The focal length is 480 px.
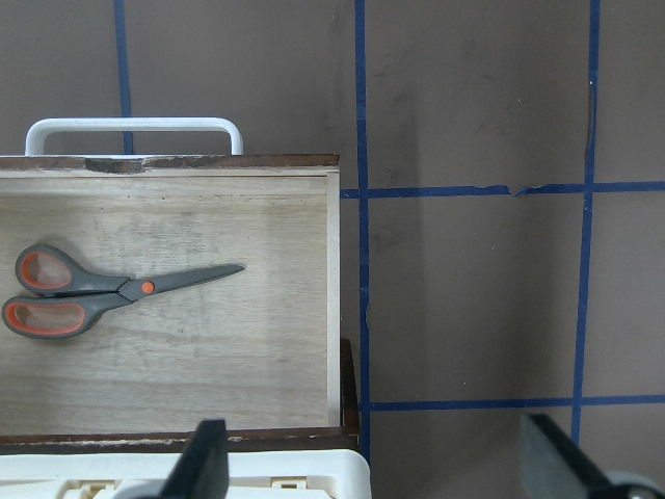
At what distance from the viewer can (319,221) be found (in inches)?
15.27

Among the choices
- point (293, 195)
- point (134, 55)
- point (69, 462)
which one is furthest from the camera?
point (134, 55)

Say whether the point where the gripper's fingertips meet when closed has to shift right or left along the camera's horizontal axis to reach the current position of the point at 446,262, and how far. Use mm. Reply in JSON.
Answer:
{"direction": "right", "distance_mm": 104}

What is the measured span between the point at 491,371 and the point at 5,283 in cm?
47.8

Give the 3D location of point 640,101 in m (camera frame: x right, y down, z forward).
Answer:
(0.310, -0.149, 0.491)

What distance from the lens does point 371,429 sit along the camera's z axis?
1.770 ft

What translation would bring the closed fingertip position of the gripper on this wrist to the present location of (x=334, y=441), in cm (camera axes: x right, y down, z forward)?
(-1.4, 7.0, 16.2)

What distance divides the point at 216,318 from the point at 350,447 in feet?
0.49

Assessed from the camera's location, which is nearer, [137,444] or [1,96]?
[137,444]

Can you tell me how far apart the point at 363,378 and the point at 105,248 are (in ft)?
0.97

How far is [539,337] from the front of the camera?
0.53 m

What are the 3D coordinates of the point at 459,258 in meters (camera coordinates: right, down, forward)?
(0.129, 0.013, 0.514)

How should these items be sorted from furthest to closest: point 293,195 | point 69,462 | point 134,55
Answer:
point 134,55 > point 293,195 > point 69,462

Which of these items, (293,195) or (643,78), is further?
(643,78)

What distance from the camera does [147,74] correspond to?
49.0 cm

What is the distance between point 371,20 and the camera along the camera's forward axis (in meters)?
0.48

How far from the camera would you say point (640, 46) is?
1.586 feet

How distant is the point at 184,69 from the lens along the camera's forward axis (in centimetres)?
48.9

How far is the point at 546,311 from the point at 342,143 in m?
0.28

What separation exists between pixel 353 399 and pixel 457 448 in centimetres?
23.4

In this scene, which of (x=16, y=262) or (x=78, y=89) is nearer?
(x=16, y=262)

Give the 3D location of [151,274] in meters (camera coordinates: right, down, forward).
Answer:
(-0.154, 0.023, 0.394)

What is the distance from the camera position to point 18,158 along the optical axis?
33.6cm

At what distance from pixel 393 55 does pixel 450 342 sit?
30.8 cm

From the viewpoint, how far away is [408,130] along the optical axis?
0.50 metres

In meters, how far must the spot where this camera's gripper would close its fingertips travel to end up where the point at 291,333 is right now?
0.24

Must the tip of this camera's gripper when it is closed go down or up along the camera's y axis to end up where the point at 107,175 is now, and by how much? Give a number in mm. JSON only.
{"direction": "up", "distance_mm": 112}
